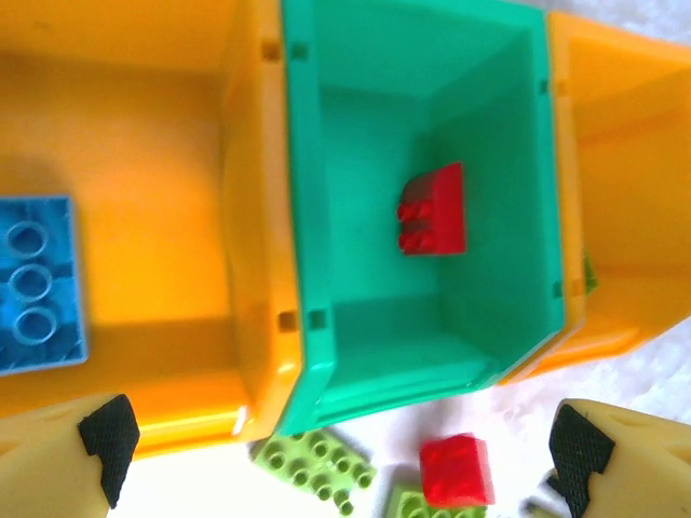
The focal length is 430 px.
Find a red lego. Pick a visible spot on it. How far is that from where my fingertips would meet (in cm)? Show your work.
Where the fingertips would meet: at (342, 417), depth ≈ 9.4 cm
Red lego: at (432, 210), depth ≈ 21.7 cm
Forward = object depth - fingertip depth = 21.7 - 9.4 = 12.3 cm
Right of the fingertips ≈ 4.7 cm
Down from the fingertips ≈ -6.1 cm
Straight-line distance = √(forward² + right² + down²) = √(12.3² + 4.7² + (-6.1)²) = 14.5 cm
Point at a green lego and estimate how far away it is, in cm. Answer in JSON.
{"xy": [313, 464], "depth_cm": 21.5}
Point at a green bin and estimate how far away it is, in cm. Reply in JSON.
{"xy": [356, 270], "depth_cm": 23.2}
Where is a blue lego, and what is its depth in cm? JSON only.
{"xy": [38, 286], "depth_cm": 15.8}
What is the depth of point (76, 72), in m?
0.180
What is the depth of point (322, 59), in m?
0.200
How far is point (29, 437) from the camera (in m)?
0.070
